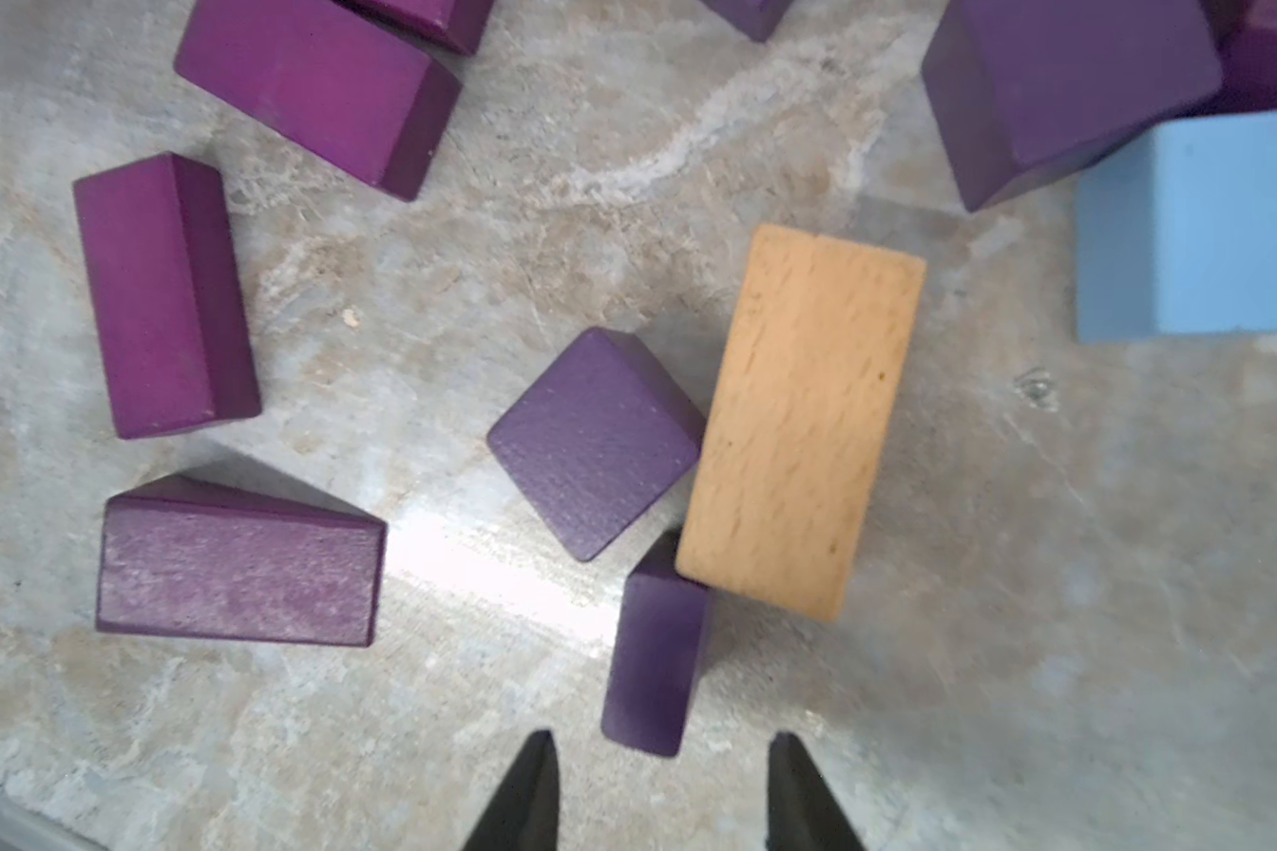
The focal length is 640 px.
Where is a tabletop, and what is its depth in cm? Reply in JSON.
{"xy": [1191, 623], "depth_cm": 14.7}
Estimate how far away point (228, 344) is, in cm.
17.7
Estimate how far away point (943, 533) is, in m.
0.156
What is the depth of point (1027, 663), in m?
0.153
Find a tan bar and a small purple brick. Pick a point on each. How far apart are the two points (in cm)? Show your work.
Tan bar: at (801, 424), depth ≈ 12.8 cm
Small purple brick: at (654, 652), depth ≈ 13.2 cm
Difference in the image plane ≈ 5.3 cm
Depth difference = 13.2 - 12.8 = 0.4 cm
Straight-line distance = √(difference in the image plane² + depth difference²) = √(5.3² + 0.4²) = 5.3 cm
